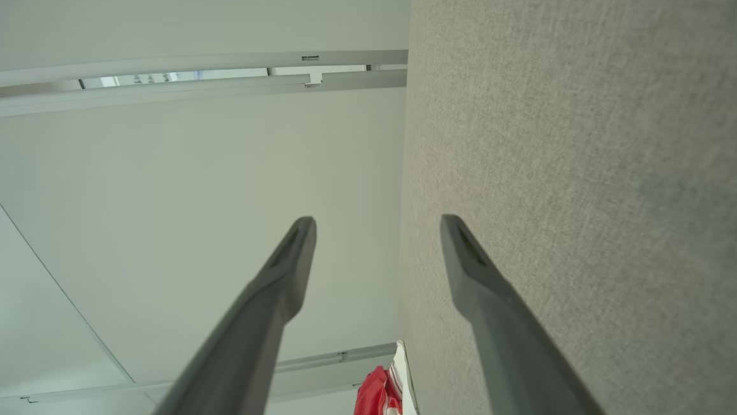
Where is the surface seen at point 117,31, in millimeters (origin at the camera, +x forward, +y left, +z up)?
(575, 482, 337)

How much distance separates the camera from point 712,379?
0.091 m

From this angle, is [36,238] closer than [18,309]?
Yes

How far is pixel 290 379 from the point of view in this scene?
1.156 meters

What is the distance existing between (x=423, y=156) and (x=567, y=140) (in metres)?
0.188

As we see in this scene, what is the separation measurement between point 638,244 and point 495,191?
0.087 meters

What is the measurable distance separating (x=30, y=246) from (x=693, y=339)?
1.162 m

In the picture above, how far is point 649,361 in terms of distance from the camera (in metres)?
0.110

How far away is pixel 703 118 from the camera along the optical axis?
84 mm

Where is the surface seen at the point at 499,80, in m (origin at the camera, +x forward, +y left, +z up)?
(0.175, -0.074, 0.071)

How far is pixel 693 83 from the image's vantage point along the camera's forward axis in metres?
0.085

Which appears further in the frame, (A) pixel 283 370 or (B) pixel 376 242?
(A) pixel 283 370

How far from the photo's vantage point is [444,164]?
26.3cm

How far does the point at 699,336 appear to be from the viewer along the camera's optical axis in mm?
93

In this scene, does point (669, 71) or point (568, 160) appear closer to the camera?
point (669, 71)

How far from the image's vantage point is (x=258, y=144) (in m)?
0.735

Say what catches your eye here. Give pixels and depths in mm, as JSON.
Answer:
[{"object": "garment", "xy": [380, 399], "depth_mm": 547}]

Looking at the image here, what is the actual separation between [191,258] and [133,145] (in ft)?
1.080
